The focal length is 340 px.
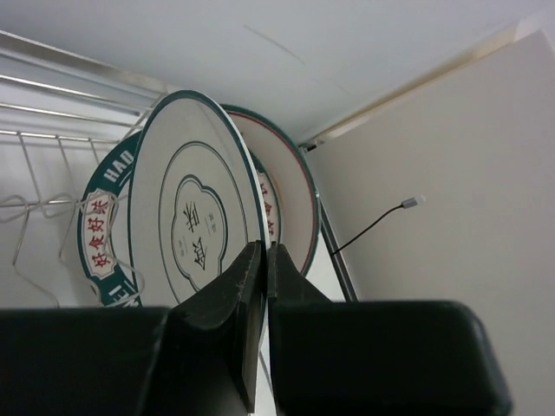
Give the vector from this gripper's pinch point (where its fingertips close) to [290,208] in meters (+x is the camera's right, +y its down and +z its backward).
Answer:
(0.015, -0.019, -0.133)

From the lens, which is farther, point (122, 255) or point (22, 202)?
point (122, 255)

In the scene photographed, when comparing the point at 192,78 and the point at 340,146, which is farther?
the point at 340,146

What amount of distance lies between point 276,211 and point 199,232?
0.103 metres

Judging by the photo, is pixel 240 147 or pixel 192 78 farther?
pixel 192 78

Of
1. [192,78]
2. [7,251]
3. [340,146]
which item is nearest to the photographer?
[7,251]

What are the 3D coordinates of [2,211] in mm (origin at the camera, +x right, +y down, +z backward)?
(-218, 3, -263)

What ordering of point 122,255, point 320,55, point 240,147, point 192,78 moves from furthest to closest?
1. point 320,55
2. point 192,78
3. point 122,255
4. point 240,147

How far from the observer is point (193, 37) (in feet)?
1.415

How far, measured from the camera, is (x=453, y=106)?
0.812 m

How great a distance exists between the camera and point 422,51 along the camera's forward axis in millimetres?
711

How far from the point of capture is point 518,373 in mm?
748

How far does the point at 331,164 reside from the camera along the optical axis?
3.190 ft

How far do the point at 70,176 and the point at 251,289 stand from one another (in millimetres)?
297

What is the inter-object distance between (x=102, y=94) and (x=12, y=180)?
5.89 inches

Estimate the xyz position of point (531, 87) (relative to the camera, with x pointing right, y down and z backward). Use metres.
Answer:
(0.545, -0.262, -0.732)

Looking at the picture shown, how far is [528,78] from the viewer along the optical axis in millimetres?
735

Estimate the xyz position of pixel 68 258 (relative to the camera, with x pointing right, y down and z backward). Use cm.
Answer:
(-18.3, 4.3, -29.0)

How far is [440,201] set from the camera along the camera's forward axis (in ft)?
2.721

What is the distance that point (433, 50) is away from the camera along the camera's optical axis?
2.381 ft

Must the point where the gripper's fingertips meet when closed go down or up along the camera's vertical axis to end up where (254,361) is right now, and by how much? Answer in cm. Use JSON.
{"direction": "down", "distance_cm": 3.0}

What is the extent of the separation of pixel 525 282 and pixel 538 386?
22.3 centimetres

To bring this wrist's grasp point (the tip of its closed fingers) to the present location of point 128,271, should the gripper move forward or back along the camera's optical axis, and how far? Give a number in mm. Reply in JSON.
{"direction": "forward", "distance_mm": 156}

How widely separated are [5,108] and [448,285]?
34.54 inches

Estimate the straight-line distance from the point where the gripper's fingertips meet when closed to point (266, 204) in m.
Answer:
0.132

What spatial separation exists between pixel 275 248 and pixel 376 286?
0.835 m

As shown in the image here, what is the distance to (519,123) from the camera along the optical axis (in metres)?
0.744
